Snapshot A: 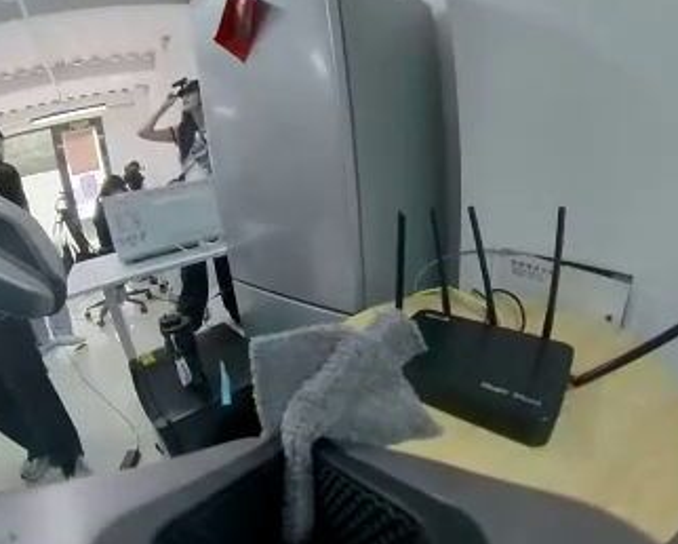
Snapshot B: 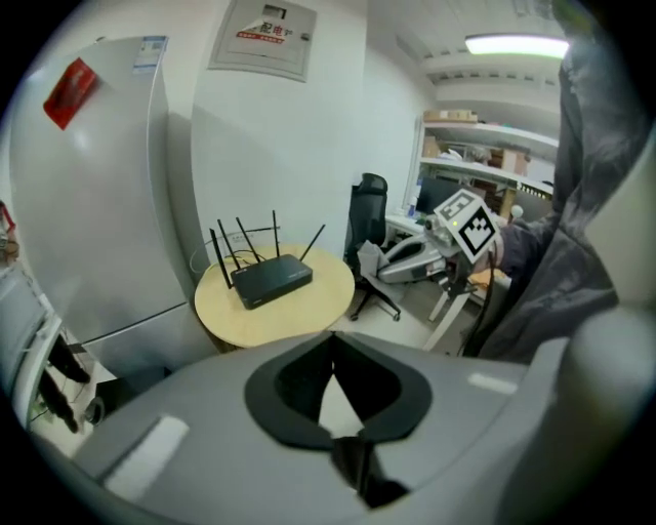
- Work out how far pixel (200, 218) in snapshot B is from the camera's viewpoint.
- 57cm.
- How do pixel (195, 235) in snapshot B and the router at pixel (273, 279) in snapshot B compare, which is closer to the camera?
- The router at pixel (273, 279) in snapshot B.
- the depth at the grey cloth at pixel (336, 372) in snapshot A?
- 11cm.
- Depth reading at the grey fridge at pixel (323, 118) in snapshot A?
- 59cm.
